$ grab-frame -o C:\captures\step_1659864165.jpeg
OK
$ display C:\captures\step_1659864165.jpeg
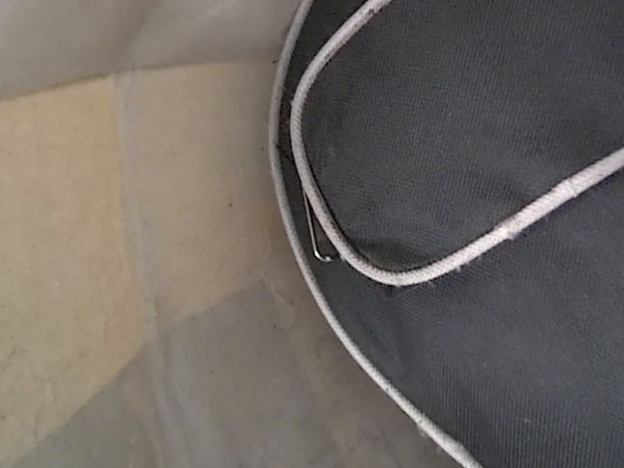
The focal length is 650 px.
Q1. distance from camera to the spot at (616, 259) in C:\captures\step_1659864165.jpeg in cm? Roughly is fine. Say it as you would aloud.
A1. eighteen centimetres

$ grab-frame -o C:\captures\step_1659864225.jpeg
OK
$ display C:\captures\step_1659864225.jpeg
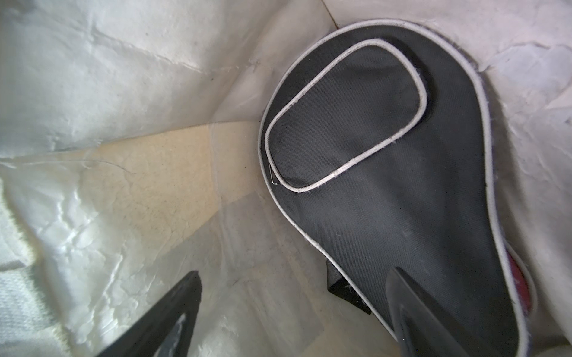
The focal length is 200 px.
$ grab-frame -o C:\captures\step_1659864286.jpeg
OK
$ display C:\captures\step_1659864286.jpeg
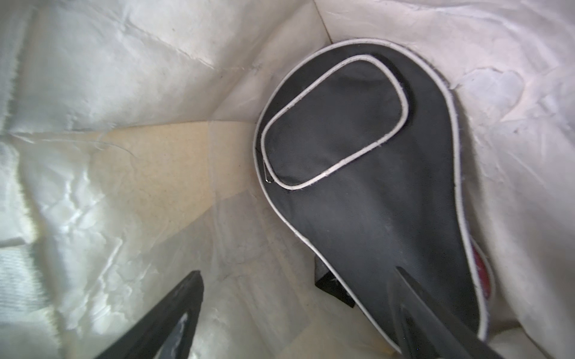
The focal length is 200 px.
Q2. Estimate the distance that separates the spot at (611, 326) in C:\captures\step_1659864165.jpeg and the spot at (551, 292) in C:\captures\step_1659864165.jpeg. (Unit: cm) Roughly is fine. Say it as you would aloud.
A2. two centimetres

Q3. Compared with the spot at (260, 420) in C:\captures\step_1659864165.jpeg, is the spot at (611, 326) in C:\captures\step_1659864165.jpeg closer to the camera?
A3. yes

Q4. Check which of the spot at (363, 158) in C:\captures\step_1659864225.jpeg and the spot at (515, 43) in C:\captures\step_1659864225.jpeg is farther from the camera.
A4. the spot at (363, 158) in C:\captures\step_1659864225.jpeg

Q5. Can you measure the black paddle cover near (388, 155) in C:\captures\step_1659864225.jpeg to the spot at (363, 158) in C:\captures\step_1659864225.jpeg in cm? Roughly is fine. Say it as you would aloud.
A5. two centimetres

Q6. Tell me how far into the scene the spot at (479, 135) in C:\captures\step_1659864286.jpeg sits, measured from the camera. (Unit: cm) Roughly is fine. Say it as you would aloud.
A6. fifteen centimetres

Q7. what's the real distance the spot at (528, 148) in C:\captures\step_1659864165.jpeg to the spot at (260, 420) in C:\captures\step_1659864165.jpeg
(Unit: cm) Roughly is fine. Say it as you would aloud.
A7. fourteen centimetres

